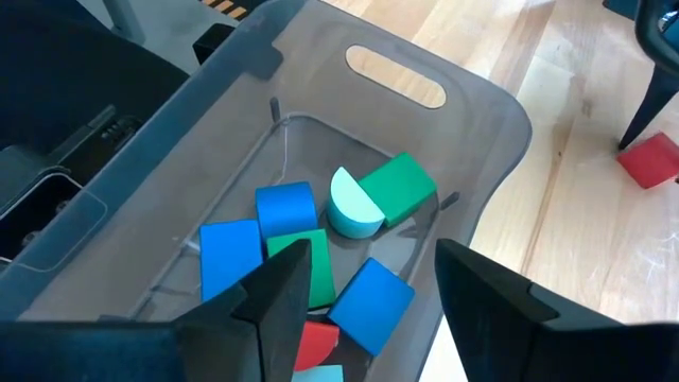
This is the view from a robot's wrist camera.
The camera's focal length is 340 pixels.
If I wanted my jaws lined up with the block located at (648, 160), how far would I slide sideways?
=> right: 20.3 cm
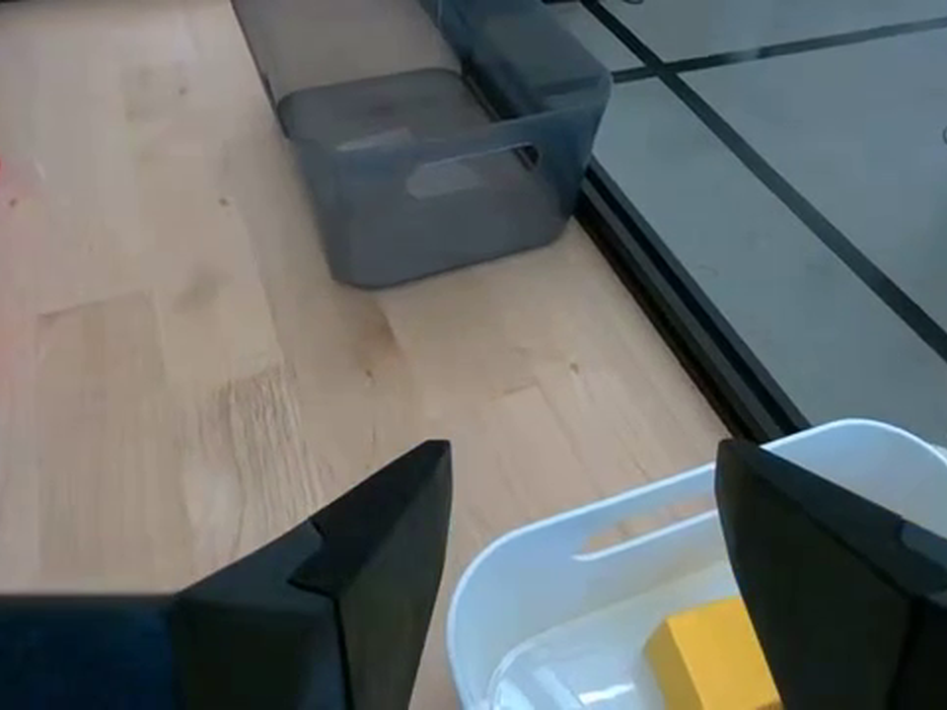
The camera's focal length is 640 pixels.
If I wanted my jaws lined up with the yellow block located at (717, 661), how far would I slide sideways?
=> right: 4.4 cm
